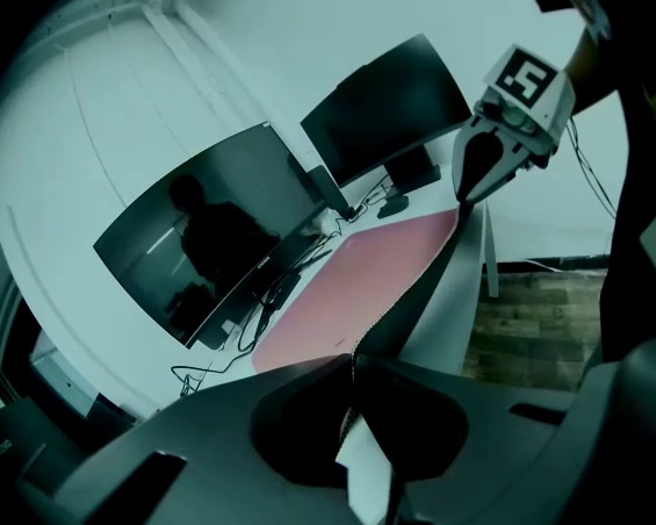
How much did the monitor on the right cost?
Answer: The photo can't tell me that.
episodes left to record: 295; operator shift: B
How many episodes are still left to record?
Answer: 295 episodes
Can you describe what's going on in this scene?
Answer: A gripper in the foreground is holding the edge of a pink mat with a dark underside, lifting it from a white desk. A second gripper with a black-and-white square marker holds another corner of it. Two dark screens and some tangled black cables sit on the desk, and a dark figure is reflected in the nearer screen.
Let me know whether point [393, 218] is farther from the camera than 300 millimeters.
Answer: yes
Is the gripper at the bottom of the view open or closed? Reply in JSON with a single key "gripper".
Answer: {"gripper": "closed"}
